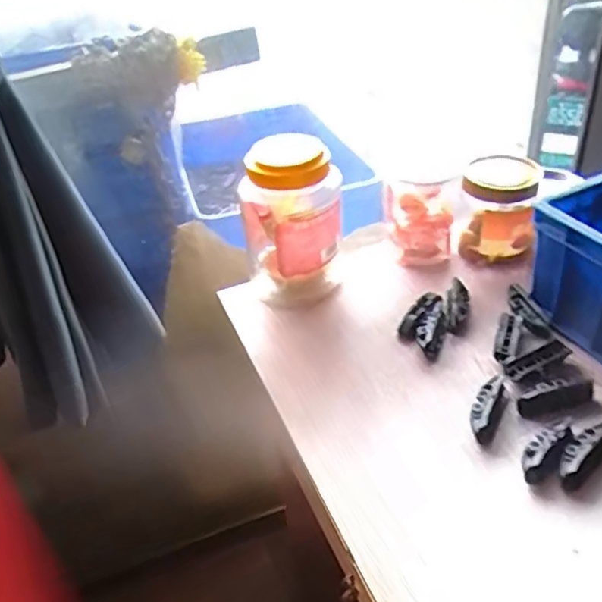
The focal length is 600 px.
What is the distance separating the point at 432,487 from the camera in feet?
1.562

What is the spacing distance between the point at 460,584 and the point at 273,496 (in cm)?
89.1

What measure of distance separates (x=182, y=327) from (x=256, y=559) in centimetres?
53.7

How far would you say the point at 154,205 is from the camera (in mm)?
1016

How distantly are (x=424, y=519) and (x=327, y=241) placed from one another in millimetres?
308

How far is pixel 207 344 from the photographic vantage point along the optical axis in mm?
1124

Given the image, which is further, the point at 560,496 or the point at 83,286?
the point at 83,286

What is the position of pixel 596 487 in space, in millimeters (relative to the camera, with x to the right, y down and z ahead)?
(229, 144, 462)

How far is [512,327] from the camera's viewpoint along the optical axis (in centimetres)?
59.6

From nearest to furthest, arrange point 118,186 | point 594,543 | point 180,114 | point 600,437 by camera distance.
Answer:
point 594,543, point 600,437, point 118,186, point 180,114

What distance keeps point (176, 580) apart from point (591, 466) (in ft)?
3.437

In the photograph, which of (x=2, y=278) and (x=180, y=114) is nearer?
(x=2, y=278)

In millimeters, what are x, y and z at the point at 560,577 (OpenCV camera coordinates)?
(180, 191, 414)

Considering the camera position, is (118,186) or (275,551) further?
(275,551)

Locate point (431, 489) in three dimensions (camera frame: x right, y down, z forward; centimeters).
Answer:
(10.3, 14.9, 47.4)

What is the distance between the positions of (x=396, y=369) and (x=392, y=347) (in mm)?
34

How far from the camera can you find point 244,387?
1179 mm

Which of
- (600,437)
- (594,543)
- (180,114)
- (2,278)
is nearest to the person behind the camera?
(594,543)

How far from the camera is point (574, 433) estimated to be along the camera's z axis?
490 millimetres

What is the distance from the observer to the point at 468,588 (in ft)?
1.353

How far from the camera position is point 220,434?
123.6 cm

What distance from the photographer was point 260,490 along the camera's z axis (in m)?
1.260

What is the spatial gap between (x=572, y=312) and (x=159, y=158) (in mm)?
647
